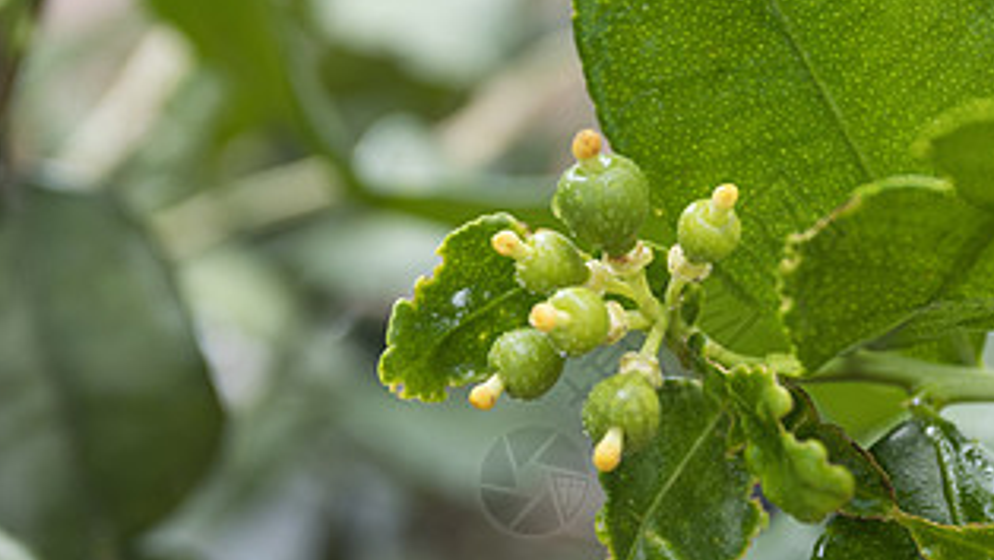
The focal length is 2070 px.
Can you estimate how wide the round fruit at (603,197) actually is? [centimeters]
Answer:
0.8 centimetres.
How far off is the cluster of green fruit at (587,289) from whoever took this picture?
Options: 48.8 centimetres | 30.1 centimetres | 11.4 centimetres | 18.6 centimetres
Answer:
18.6 centimetres
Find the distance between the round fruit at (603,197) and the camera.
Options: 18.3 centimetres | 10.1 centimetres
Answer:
18.3 centimetres
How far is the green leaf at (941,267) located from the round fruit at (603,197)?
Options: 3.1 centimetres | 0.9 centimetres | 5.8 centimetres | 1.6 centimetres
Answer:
3.1 centimetres
